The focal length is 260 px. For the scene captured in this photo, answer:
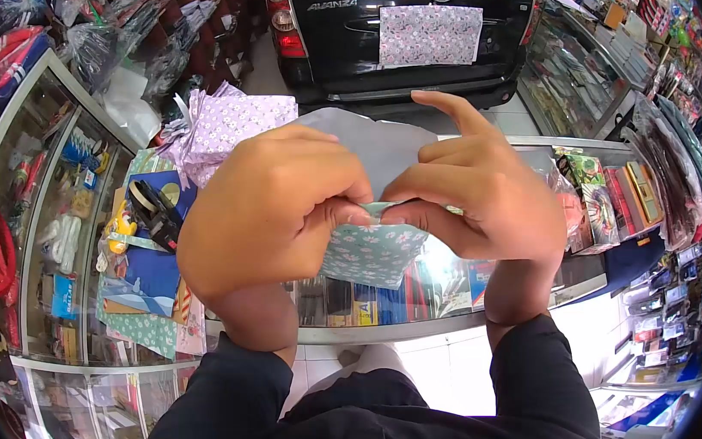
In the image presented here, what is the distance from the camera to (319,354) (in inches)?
51.38

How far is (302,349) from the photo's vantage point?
4.296ft

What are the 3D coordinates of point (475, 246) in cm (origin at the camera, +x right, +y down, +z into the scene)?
(8.0, 1.8, 15.7)

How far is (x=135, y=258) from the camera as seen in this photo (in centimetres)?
43.8

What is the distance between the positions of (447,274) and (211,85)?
1.723m

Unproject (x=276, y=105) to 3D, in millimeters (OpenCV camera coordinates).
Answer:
(-103, -157, 332)

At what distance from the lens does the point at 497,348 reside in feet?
0.969

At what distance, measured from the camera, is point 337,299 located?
59.9 cm

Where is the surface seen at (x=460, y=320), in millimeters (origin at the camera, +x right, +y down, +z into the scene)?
(178, 165, 382)

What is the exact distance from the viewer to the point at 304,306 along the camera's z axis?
0.612 metres

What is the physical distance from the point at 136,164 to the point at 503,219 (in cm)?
80.9

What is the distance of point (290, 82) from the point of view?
118.0 centimetres

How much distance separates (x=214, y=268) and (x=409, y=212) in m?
0.127

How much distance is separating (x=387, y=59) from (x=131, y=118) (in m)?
1.095

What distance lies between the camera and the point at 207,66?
1.293 metres

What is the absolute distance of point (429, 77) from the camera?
5.160 feet

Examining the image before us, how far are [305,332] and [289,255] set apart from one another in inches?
11.93
